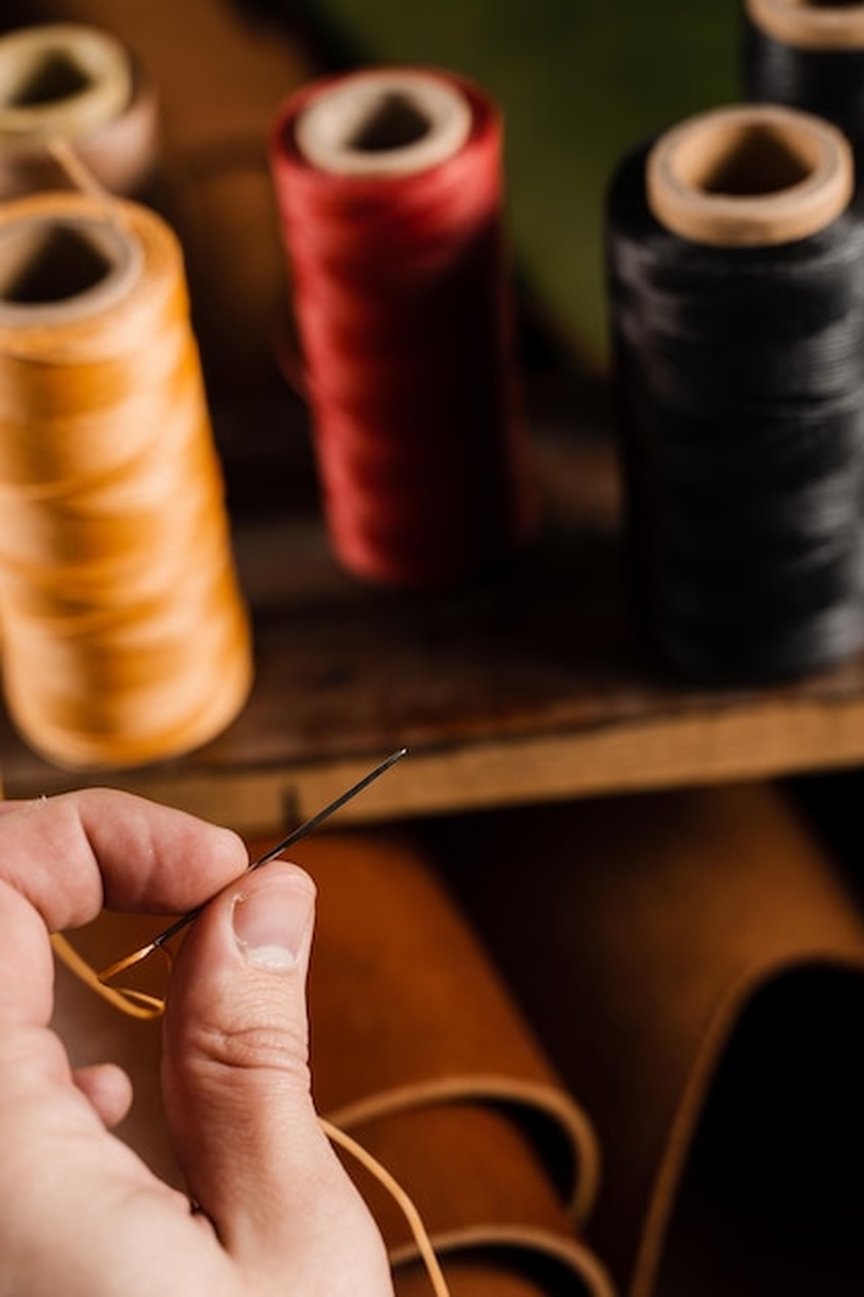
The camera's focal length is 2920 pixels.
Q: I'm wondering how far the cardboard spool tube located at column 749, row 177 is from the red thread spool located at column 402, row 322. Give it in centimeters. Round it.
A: 8 cm
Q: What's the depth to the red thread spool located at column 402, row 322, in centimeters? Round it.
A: 57 cm
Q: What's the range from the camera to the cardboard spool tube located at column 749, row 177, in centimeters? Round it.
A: 54 cm
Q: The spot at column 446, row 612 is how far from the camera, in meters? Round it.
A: 0.61 m
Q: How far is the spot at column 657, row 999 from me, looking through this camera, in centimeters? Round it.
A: 59 cm
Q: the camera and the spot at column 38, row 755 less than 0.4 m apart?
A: No
